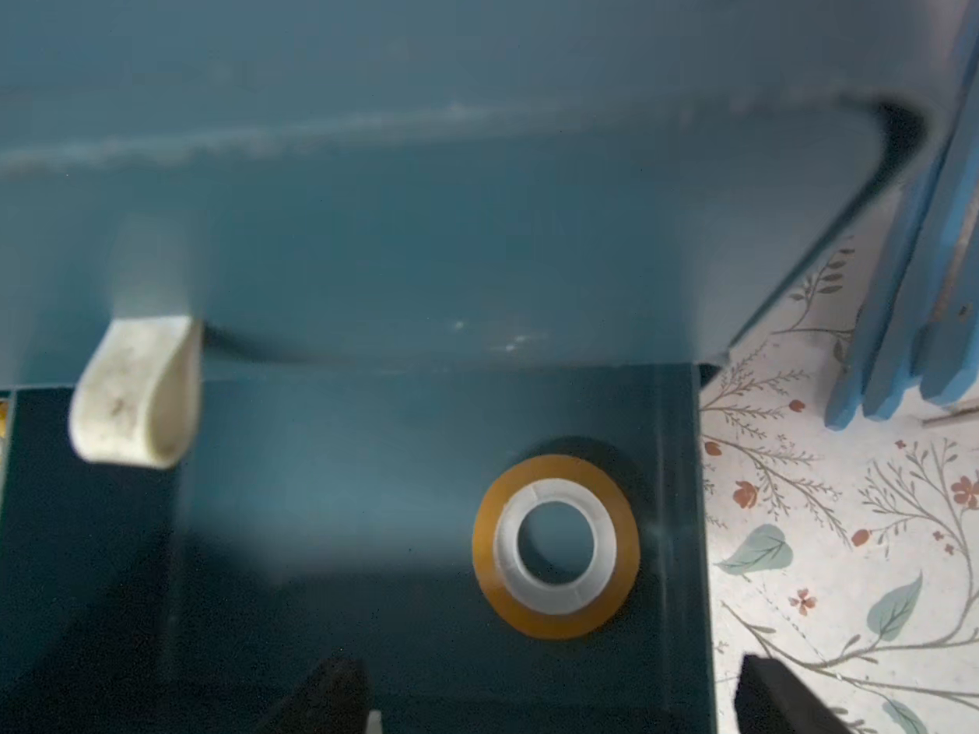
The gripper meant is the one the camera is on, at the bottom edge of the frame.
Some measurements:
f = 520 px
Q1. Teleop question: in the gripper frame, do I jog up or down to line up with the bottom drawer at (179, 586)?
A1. Down

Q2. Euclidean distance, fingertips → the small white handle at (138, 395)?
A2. 8cm

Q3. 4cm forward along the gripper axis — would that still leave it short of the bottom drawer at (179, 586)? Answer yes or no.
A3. Yes

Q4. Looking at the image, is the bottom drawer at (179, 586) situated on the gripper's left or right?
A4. Left

